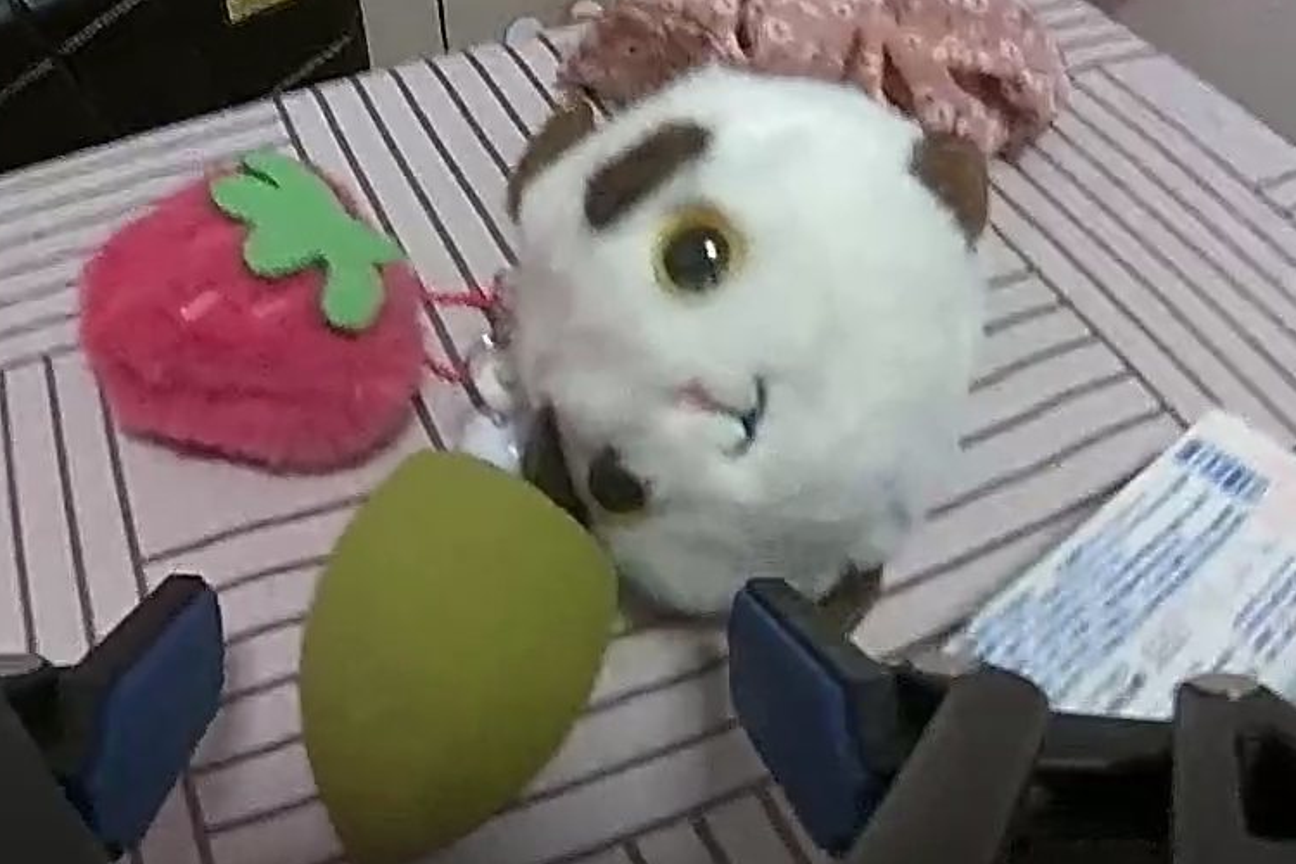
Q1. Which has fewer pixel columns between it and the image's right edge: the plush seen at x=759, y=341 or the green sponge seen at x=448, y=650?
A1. The plush.

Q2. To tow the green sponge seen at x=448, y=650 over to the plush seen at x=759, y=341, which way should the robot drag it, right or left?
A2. Right.

